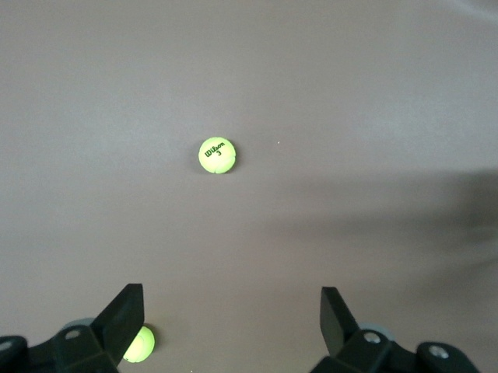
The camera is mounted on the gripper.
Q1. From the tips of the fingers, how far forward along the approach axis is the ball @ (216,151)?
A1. 391 millimeters

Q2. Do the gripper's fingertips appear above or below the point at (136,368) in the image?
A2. Above

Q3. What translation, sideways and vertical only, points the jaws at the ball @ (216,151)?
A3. Left: 53 millimeters; up: 97 millimeters

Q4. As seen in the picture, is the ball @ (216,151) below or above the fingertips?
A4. Above

